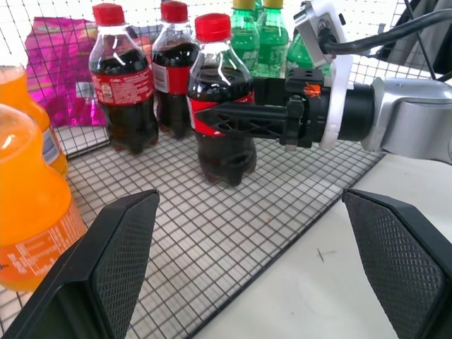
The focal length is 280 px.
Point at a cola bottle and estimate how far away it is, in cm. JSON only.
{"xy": [220, 79], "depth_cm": 23.5}
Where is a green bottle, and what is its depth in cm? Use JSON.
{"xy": [245, 35], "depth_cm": 36.7}
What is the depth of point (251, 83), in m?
0.248
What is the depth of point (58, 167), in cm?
27.5
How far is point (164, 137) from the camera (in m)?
0.374
